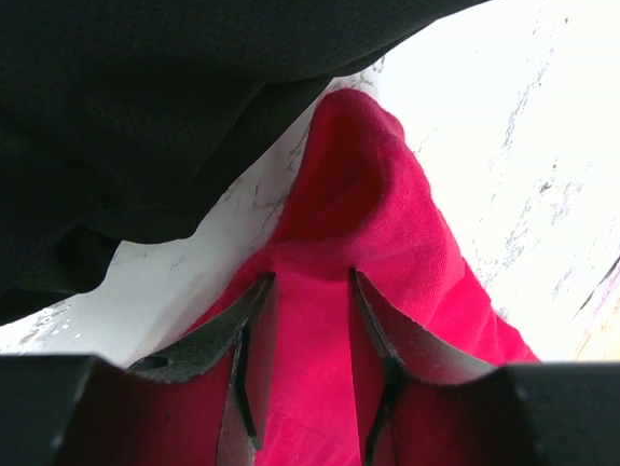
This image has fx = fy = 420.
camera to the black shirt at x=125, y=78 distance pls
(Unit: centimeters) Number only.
6.4
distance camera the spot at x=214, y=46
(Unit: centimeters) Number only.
6.9
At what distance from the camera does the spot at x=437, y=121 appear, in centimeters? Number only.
17.1
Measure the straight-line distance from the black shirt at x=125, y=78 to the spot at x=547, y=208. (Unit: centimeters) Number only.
25.7
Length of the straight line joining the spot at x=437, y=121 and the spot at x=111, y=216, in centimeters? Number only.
13.1
